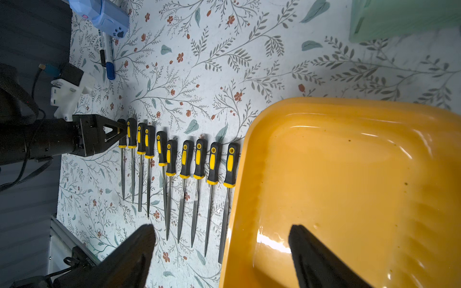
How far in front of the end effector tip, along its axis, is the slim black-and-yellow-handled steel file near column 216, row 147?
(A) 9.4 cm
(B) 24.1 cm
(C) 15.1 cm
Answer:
C
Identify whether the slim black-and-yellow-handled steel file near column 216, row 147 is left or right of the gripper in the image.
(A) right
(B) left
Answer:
B
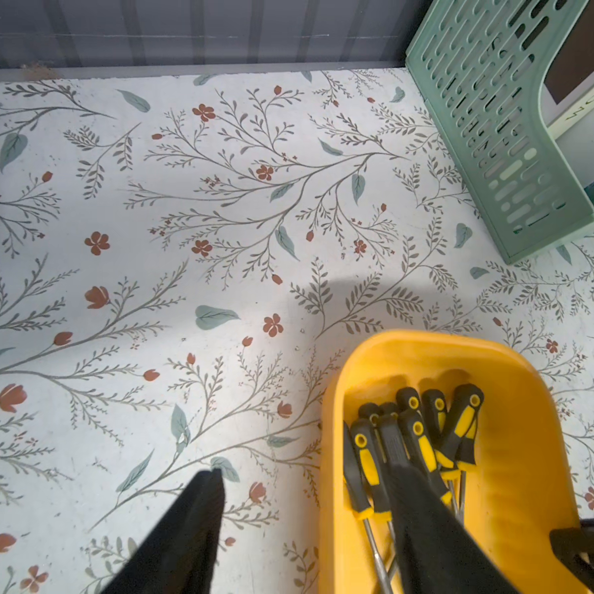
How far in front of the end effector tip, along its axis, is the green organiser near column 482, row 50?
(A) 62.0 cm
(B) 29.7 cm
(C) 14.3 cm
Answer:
B
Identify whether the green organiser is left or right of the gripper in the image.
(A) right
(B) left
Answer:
A
